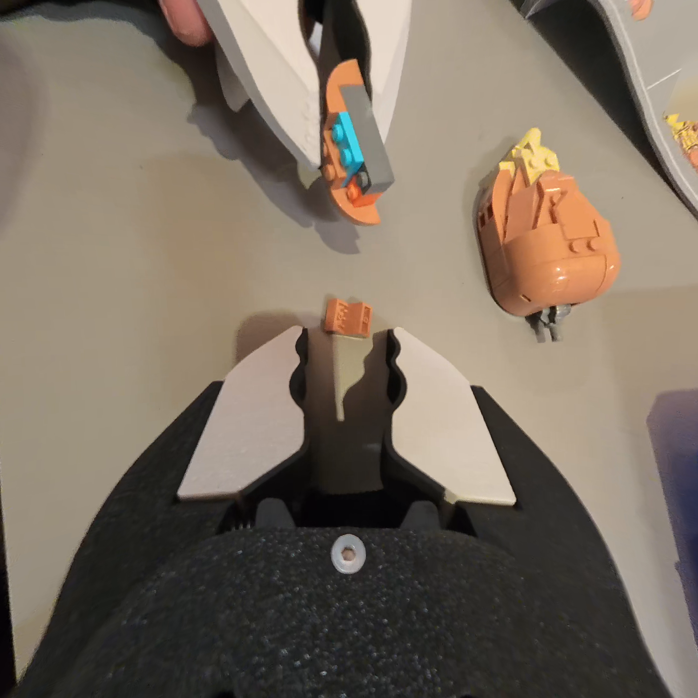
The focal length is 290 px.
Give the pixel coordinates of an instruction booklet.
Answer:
(663, 86)

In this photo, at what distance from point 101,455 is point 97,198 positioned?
0.131 meters

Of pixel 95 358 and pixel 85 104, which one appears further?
pixel 85 104

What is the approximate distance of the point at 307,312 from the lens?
0.491ft

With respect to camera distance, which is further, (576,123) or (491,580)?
(576,123)

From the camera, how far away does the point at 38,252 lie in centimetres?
14.8

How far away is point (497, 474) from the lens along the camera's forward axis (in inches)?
2.67

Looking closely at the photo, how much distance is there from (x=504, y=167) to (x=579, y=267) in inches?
2.53

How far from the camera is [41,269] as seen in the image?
14.7 cm

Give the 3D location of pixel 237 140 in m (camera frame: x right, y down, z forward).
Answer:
(-0.062, -0.116, 0.163)

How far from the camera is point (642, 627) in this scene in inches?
5.20

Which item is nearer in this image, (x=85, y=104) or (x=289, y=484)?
(x=289, y=484)

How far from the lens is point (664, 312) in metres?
0.157

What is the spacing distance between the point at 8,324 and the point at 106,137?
0.110 meters

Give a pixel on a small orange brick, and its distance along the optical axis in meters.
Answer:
(347,318), 0.143 meters

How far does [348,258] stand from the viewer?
155mm

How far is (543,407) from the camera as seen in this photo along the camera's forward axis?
0.481ft

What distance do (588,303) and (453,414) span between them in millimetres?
129

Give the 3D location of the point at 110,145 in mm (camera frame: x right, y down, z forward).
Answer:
(-130, -111, 159)
